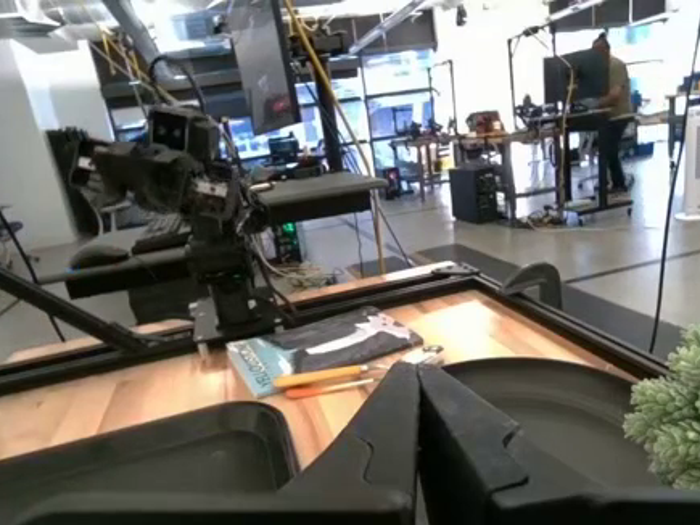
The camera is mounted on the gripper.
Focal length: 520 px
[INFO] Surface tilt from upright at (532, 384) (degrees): 56
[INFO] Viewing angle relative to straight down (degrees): 73
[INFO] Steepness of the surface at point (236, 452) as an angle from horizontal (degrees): 3
